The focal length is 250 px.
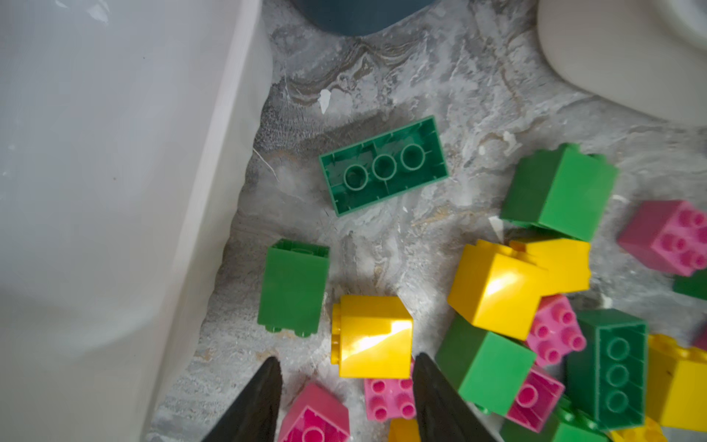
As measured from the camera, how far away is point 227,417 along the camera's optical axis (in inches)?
2.63

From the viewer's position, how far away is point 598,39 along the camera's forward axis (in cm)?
11.6

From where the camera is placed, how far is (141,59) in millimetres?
137

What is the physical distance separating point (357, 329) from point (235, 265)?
0.084 metres

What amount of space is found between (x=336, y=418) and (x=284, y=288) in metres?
0.085

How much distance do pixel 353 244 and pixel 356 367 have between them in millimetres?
65

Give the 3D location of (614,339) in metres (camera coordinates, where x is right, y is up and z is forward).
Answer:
(0.160, -0.062, 0.147)

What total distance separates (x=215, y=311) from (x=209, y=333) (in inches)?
0.55

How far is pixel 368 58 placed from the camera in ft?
0.480

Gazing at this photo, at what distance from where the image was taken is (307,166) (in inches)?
5.95

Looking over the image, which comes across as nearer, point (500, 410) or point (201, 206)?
point (201, 206)

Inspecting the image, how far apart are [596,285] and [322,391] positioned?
0.641 ft

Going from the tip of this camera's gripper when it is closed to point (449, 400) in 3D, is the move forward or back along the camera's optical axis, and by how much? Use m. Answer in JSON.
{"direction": "back", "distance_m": 0.025}

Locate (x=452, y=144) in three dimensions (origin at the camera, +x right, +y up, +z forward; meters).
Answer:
(0.067, 0.049, 0.154)

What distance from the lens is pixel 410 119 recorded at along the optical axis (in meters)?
0.151

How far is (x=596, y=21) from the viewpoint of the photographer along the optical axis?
0.367 feet

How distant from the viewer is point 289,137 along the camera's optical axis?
5.86 inches

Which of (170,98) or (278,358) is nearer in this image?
(170,98)

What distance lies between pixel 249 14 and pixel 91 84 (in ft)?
0.403

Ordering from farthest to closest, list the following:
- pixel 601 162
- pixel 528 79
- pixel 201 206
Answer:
1. pixel 528 79
2. pixel 601 162
3. pixel 201 206

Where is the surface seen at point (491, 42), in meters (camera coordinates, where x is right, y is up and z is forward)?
(0.088, 0.104, 0.148)

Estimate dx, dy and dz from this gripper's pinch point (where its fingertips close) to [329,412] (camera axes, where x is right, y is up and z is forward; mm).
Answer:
(-9, -54, 57)

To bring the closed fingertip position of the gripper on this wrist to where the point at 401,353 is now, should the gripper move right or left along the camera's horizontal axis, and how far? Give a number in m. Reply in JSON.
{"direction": "right", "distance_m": 0.031}

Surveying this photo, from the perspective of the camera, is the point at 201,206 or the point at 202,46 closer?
the point at 201,206

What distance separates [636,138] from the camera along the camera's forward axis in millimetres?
158

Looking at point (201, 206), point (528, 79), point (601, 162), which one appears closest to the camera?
point (201, 206)

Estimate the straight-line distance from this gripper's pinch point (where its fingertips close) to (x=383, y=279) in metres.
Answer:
0.074
